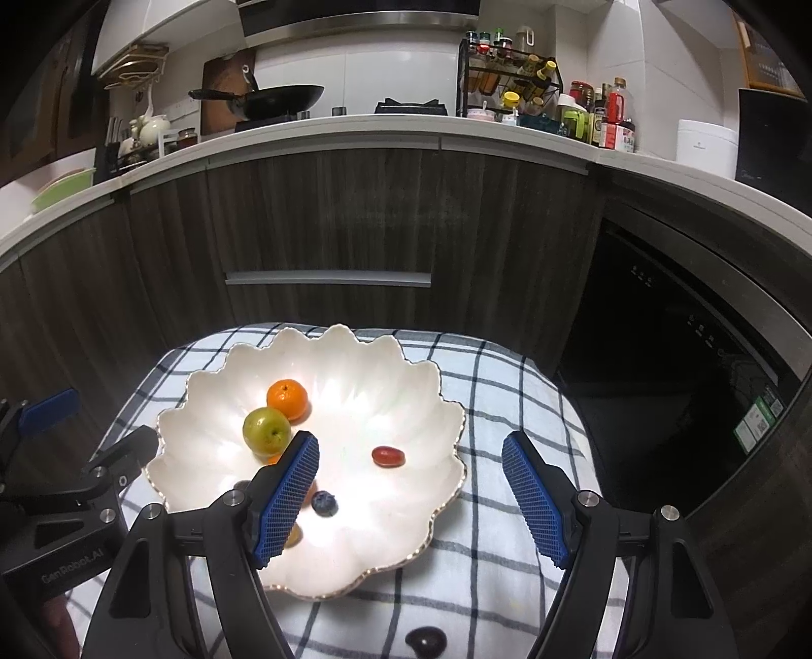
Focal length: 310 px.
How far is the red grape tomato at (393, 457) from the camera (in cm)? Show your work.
Real size ≈ 3.0 cm
Edges: (372, 457), (405, 457)
Apparent size = 405 − 372 = 33 px
Distance from the camera = focal length × real size ÷ apparent size = 310 × 3.0 ÷ 33 = 28.2 cm
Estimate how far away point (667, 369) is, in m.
0.399
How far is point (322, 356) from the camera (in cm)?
34.6
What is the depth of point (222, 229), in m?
0.680
